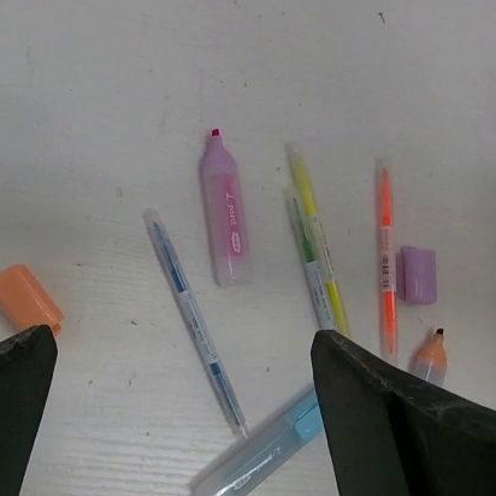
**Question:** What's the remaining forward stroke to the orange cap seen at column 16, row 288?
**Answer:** 0.078 m.

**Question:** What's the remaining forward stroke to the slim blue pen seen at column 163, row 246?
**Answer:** 0.126 m.

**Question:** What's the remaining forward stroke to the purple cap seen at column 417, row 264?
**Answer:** 0.147 m.

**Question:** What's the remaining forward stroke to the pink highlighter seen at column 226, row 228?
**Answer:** 0.137 m.

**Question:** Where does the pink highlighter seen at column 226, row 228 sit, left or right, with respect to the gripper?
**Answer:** Right.

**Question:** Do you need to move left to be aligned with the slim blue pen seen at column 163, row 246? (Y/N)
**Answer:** Y.

